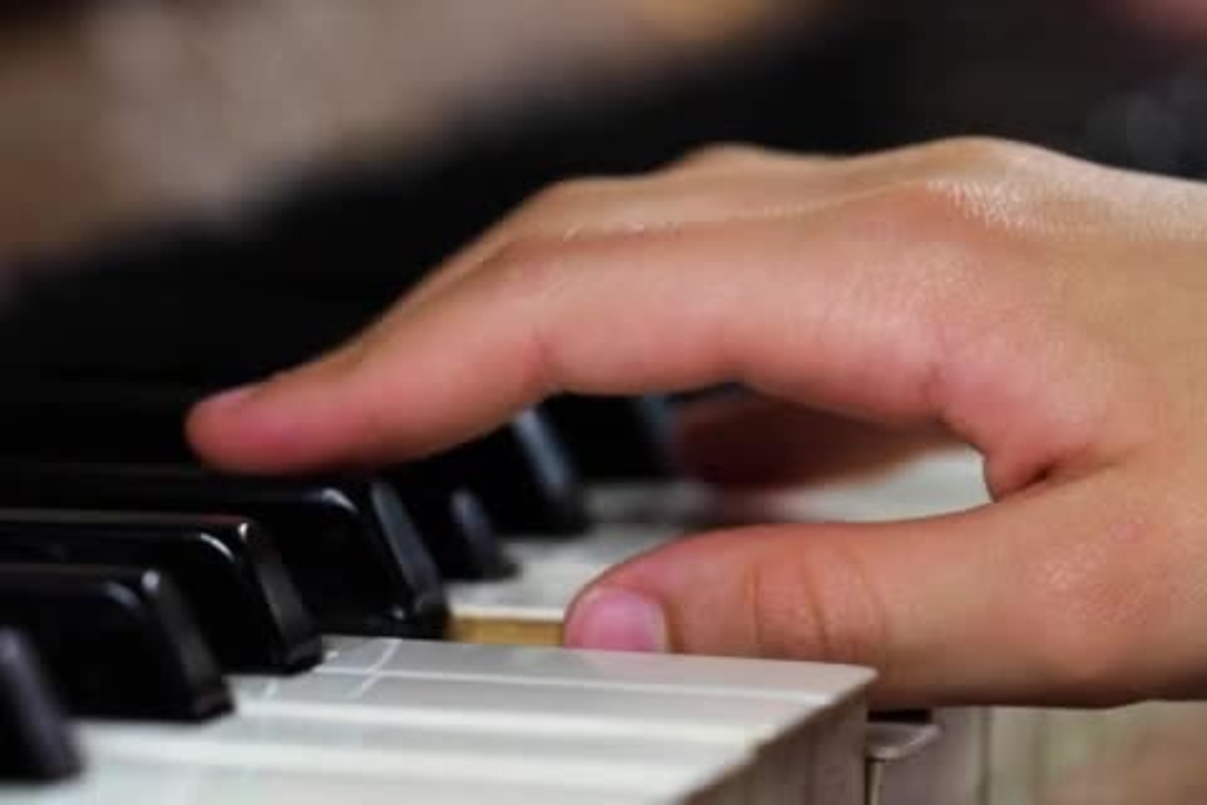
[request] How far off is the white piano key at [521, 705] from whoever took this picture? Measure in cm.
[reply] About 37.1 centimeters from the camera.
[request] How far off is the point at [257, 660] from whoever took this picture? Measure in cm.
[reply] About 38.8 centimeters from the camera.
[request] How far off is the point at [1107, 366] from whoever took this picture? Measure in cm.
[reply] About 41.4 centimeters from the camera.
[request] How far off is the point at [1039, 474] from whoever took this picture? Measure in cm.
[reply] About 41.7 centimeters from the camera.
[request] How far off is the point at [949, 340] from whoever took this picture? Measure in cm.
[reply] About 41.9 centimeters from the camera.
